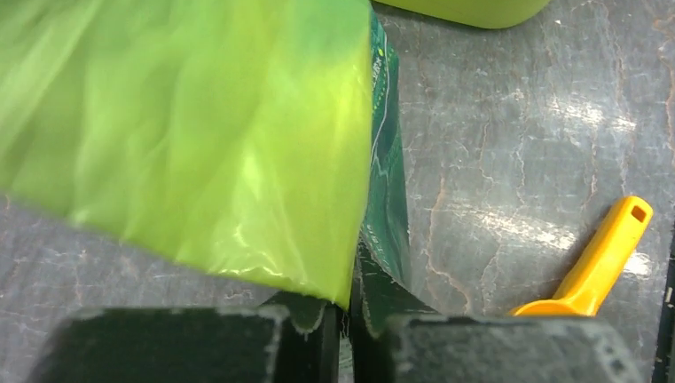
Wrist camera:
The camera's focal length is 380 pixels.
<question>Which is closer to where the photo was taken from, pixel <664, 67> or pixel <329, 142>?</question>
<answer>Pixel <329, 142>.</answer>
<question>How far back from the lens is pixel <25, 248>? No need to be exact.</question>
<answer>Approx. 14 inches.</answer>
<question>Of pixel <380, 290> and pixel <652, 347>, which lies nearer to the camera?</question>
<answer>Pixel <380, 290>.</answer>
<question>Pixel <464, 328> from pixel <25, 248>, distance? No need to be exact.</question>
<answer>Approx. 17 inches.</answer>
